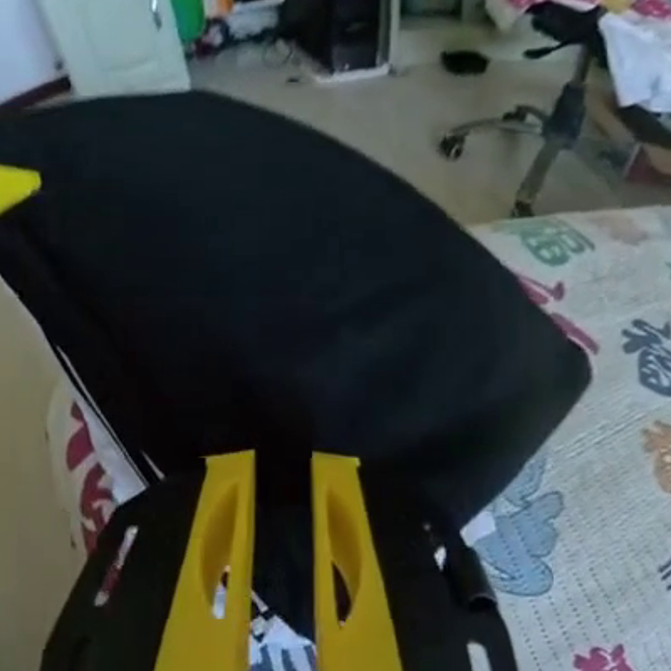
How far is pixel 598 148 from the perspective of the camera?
1.498 m

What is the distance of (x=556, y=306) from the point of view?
46.4 centimetres

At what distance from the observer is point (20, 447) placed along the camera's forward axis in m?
0.920

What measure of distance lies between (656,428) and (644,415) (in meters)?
0.017

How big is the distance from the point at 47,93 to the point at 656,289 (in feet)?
8.480

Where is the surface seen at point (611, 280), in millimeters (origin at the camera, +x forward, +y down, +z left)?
(497, -77, -310)

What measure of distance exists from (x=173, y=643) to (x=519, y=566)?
1.046 feet

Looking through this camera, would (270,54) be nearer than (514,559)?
No

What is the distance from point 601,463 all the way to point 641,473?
42 millimetres

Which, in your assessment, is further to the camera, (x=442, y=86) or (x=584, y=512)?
(x=442, y=86)

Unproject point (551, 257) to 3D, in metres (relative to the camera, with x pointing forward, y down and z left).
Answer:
(0.511, -0.097, -0.240)

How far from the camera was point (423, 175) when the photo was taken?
4.706 feet

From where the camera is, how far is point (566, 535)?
321mm

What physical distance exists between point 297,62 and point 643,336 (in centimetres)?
201.8

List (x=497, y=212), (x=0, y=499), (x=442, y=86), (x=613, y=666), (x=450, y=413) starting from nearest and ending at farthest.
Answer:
1. (x=450, y=413)
2. (x=613, y=666)
3. (x=0, y=499)
4. (x=497, y=212)
5. (x=442, y=86)

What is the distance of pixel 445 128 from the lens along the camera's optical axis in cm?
163.5

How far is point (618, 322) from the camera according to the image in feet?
1.504

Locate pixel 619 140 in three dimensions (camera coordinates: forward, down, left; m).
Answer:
(1.481, -0.737, -0.985)

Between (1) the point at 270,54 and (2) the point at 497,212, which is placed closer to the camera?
(2) the point at 497,212

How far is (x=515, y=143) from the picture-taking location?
1576 mm

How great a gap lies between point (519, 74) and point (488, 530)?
7.573 ft

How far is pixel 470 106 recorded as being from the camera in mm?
1767

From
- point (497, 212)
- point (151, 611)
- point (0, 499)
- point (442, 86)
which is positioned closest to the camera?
point (151, 611)
